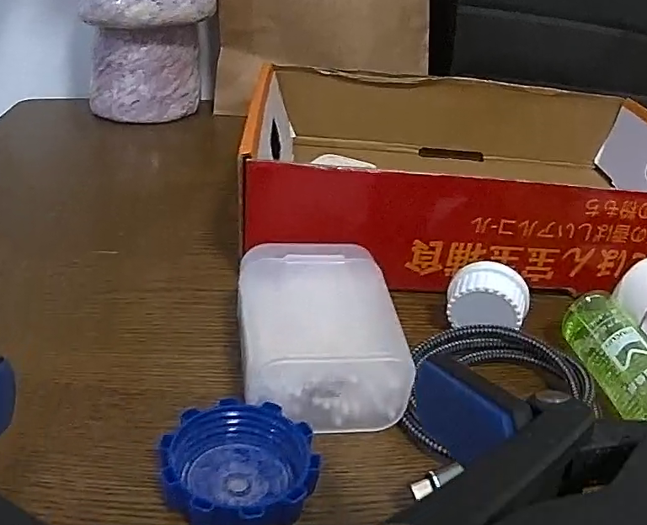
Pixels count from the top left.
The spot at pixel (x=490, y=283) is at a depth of 28.5 centimetres.
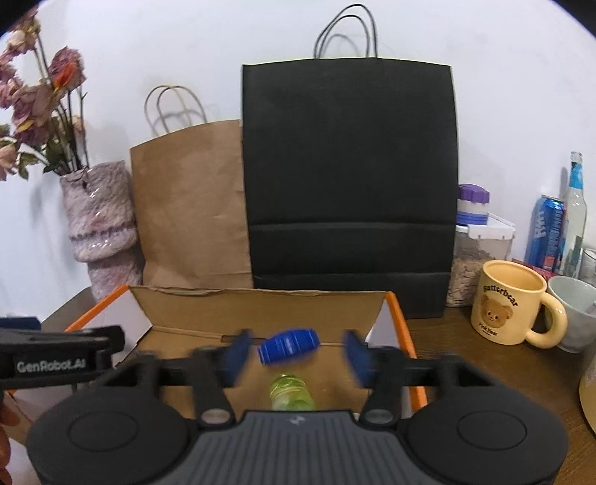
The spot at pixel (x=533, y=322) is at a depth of 24.6 centimetres.
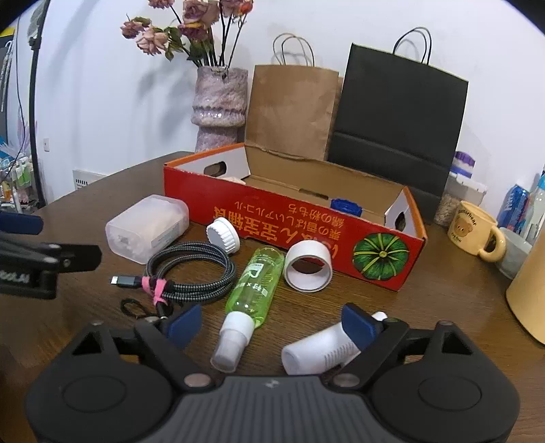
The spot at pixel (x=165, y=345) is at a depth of 7.0 centimetres.
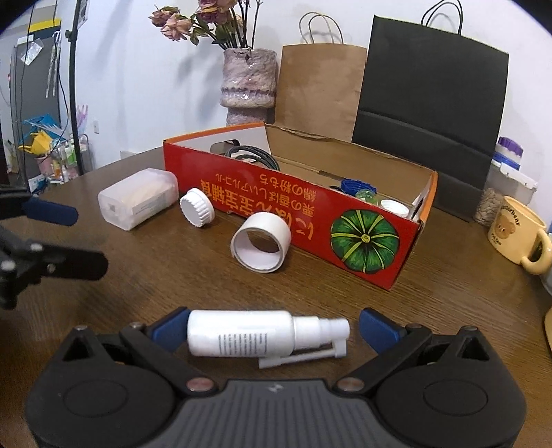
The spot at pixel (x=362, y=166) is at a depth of 38.6 centimetres.
